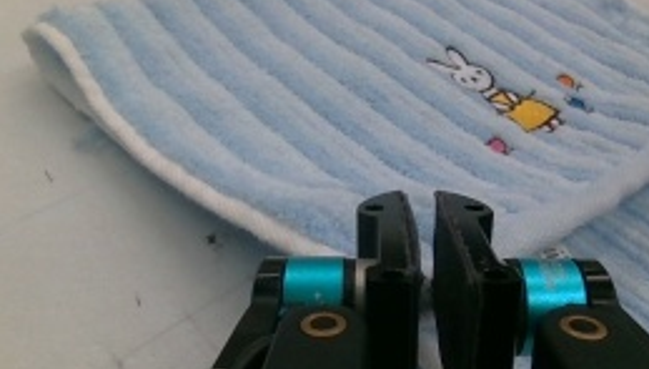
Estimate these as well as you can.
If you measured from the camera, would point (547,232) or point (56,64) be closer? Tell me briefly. Looks like point (547,232).
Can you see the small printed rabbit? yes
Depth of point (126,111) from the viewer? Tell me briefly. Roughly 186 millimeters from the viewpoint.
